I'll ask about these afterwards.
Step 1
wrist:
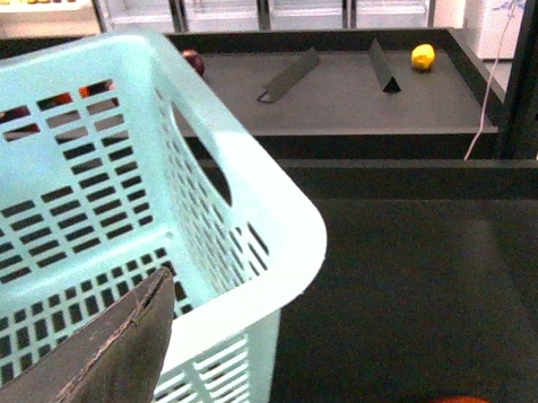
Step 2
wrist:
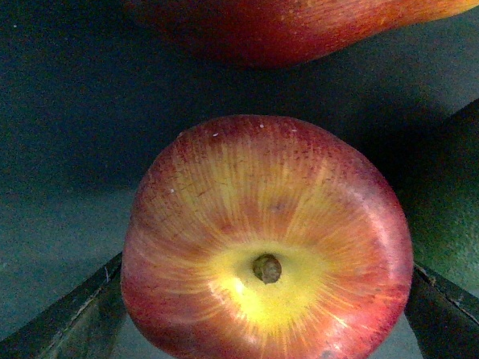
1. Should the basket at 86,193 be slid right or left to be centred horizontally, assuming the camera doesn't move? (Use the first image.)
Right
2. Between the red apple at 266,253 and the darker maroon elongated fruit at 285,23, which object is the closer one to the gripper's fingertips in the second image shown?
The red apple
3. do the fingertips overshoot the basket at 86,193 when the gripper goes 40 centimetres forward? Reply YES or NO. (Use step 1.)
YES
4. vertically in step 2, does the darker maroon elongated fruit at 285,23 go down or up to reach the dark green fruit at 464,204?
Down
